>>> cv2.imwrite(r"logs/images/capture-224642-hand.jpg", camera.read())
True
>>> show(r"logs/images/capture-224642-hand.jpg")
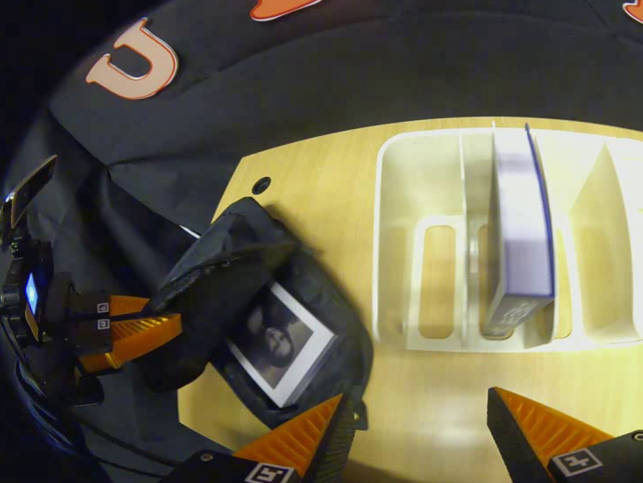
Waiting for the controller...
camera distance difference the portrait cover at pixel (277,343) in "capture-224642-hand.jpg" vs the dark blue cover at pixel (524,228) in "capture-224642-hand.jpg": 25.6 centimetres
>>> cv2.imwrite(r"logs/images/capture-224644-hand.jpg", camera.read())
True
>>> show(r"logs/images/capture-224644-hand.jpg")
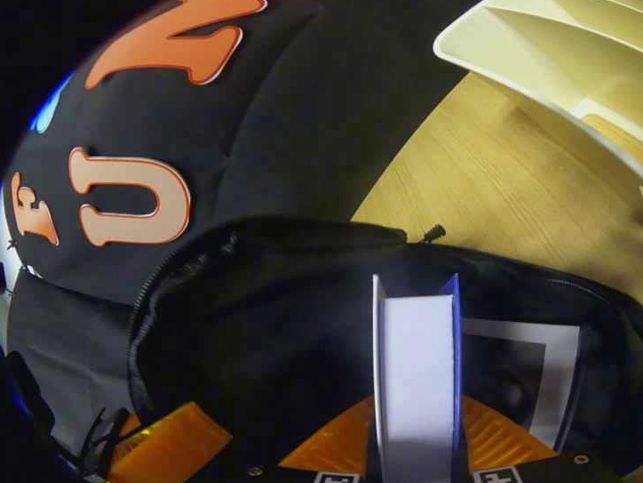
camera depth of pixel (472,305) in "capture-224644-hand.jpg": 23.1 centimetres
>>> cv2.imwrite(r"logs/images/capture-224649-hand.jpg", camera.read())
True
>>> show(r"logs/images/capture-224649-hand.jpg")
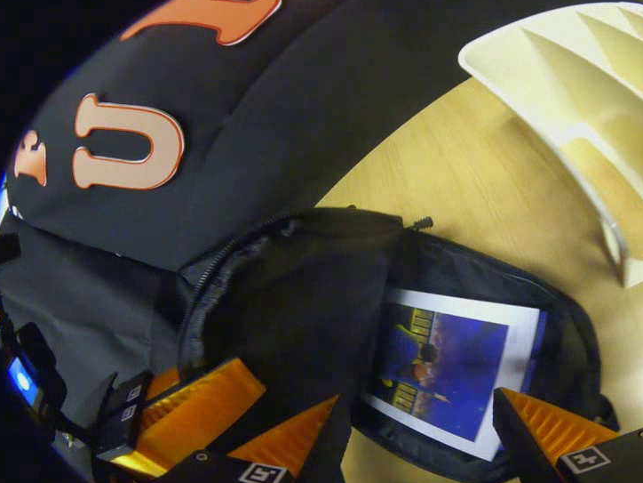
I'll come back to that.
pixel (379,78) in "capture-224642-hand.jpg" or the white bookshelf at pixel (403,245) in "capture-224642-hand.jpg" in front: The white bookshelf at pixel (403,245) in "capture-224642-hand.jpg"
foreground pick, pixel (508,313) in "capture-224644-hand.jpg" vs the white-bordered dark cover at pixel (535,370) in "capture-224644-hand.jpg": The white-bordered dark cover at pixel (535,370) in "capture-224644-hand.jpg"
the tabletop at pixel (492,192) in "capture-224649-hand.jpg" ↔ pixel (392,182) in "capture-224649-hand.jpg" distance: 21.4 centimetres
